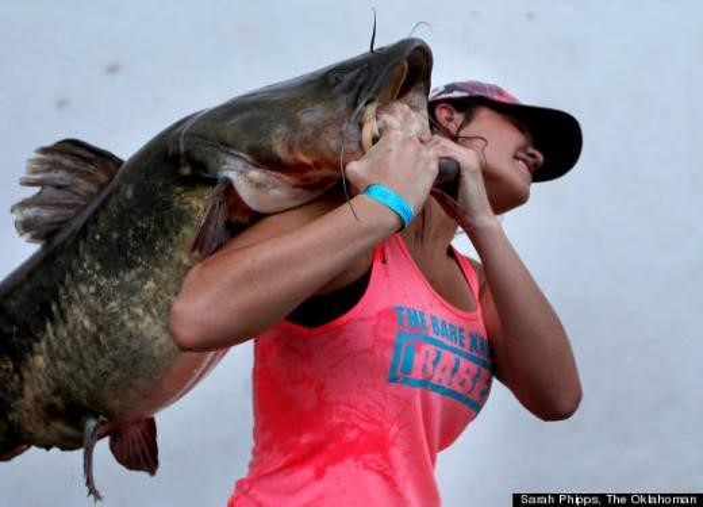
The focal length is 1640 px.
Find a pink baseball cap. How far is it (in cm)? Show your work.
Pixel: (536, 119)
Edges: (450, 83), (579, 154)
Size in pixels = sqrt((579 - 450)^2 + (154 - 83)^2) = 147 px
Actual size ≈ 19.5 cm
Distance from the camera = focal length * actual size / size in pixels = 1640 * 19.5 / 147 = 217.6 cm
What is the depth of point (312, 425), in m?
1.84
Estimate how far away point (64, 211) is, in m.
2.11
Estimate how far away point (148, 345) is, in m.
1.98
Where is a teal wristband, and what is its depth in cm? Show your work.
Pixel: (391, 202)
Edges: (369, 185), (413, 216)
Size in pixels = sqrt((413 - 369)^2 + (216 - 185)^2) = 54 px
Actual size ≈ 5.6 cm
Distance from the camera = focal length * actual size / size in pixels = 1640 * 5.6 / 54 = 170.1 cm
